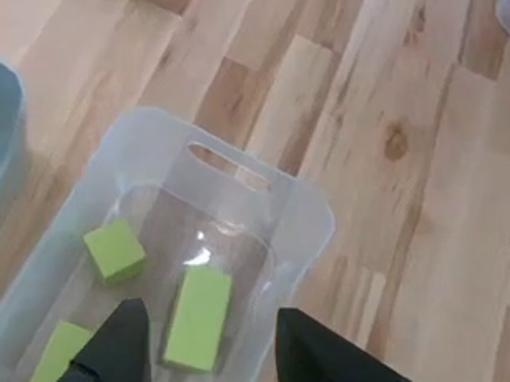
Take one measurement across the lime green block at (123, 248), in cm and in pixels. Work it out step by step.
Actual size ≈ 3.0 cm
Opposite edges: (95, 262), (139, 241)
Apparent size = √((139 - 95)² + (262 - 241)²) = 49 px
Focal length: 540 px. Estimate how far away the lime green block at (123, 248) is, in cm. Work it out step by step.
Distance from the camera = focal length · actual size / apparent size = 540 · 3.0 / 49 = 33.1 cm
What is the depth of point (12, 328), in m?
0.344
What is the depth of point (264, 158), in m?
0.408
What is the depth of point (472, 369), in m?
0.383
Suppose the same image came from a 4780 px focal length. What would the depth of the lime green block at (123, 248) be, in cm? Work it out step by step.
Distance from the camera = focal length · actual size / apparent size = 4780 · 3.0 / 49 = 292.7 cm
